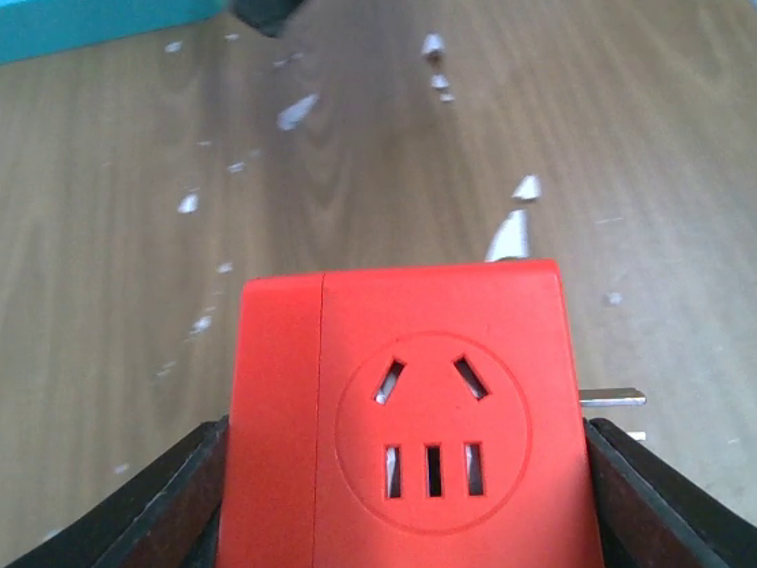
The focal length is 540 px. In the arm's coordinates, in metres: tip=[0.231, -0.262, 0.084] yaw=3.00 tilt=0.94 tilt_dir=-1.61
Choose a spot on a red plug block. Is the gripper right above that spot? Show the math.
Red plug block: at (409, 440)
Going straight down, the gripper lands at: (409, 454)
Offset right in the image ≈ 0.002 m
Offset up in the image ≈ 0.000 m
Image right, in the arm's axes = (cos(yaw), sin(yaw)) = (cos(3.00), sin(3.00)) = (-0.990, 0.141)
Image up, in the arm's axes = (-sin(yaw), cos(yaw)) = (-0.141, -0.990)
Move = offset right × image right + offset up × image up = 0.002 × (-0.990, 0.141) + 0.000 × (-0.141, -0.990) = (-0.002, 0.000) m
Target = tip + move = (0.231, -0.262) + (-0.002, 0.000) = (0.229, -0.262) m
Length of the move = √((-0.002)² + 0.000²) = 0.002 m
Lined up (within 0.02 m)? 0.002 < 0.02, so yes
